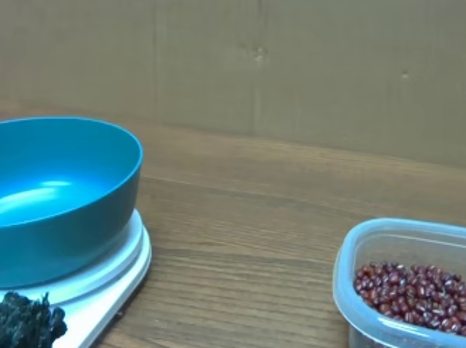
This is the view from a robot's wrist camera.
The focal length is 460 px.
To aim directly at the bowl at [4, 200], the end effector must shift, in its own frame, down.
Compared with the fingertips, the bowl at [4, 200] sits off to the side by 229 mm to the left.
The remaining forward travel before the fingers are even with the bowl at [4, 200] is 259 mm.
